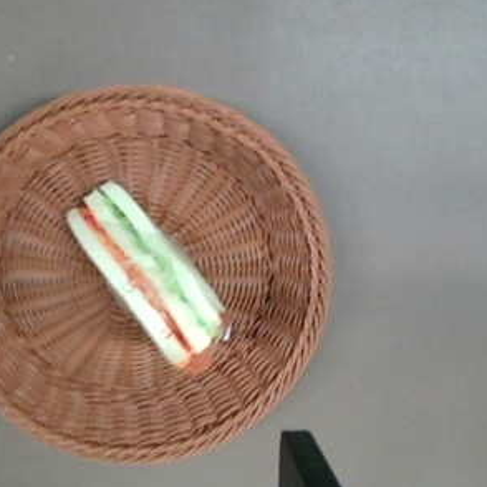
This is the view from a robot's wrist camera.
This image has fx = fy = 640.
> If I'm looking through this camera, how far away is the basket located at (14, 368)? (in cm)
50.9 centimeters
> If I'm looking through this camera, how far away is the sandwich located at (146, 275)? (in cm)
43.8 centimeters
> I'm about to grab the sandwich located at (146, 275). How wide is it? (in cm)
5.2 centimeters
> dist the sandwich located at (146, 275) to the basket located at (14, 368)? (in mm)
153 millimeters
